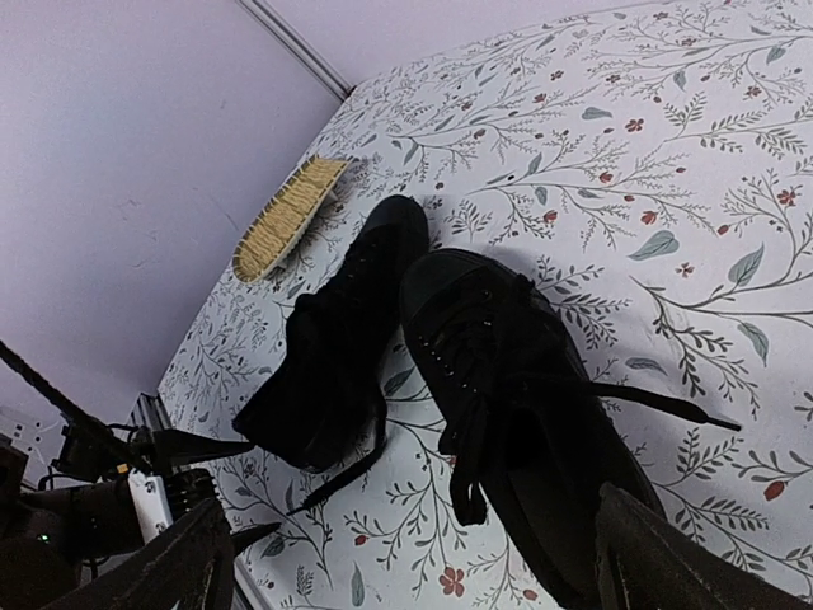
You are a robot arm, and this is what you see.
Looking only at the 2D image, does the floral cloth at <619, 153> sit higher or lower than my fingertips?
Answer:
In the 2D image, the floral cloth at <619, 153> appears higher than the fingertips.
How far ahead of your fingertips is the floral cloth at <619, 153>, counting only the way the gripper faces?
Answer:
Approx. 0.252 metres.
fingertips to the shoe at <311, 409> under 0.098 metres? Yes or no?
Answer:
No
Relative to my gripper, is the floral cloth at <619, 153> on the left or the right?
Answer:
From what I can see, right.
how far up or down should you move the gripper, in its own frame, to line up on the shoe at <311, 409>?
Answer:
You'd move 0.097 metres down.
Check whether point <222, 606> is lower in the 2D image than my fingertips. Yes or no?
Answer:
Yes.
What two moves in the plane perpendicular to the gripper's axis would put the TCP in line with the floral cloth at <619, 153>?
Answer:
Go 0.162 metres right and 0.066 metres up.
